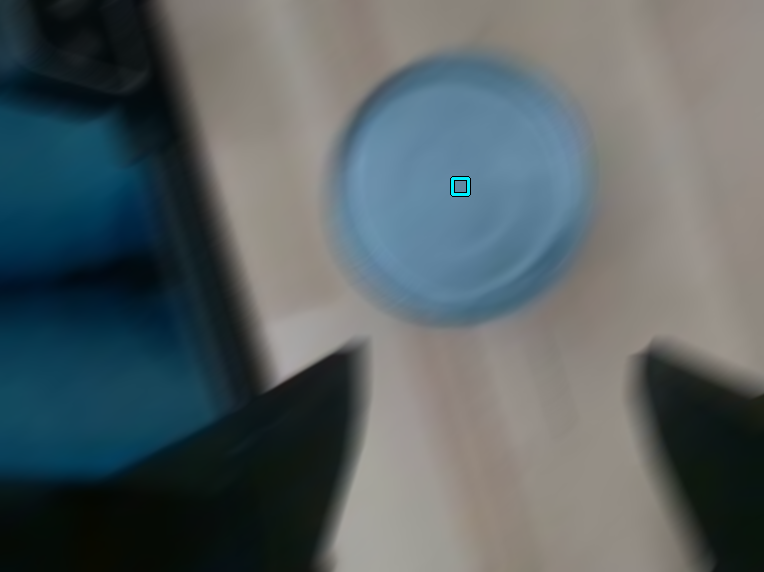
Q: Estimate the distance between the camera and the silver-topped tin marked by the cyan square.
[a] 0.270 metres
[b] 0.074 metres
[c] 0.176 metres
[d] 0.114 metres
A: c
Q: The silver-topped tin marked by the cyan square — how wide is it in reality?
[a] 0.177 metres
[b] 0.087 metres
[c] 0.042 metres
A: b
